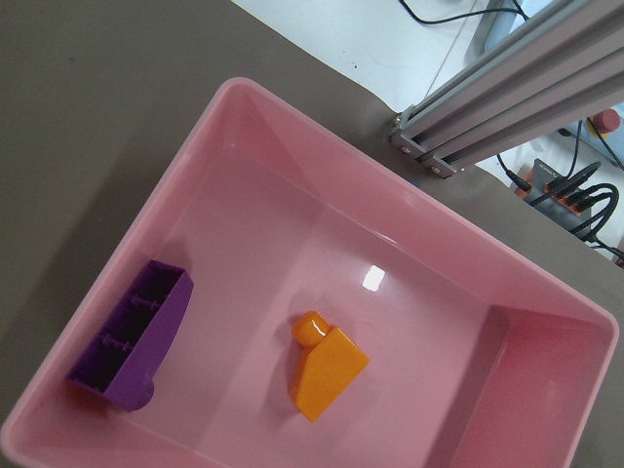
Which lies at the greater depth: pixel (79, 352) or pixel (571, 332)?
I think pixel (571, 332).

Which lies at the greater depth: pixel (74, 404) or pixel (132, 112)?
I think pixel (132, 112).

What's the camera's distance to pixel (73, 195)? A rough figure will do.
It's roughly 33 centimeters from the lens.

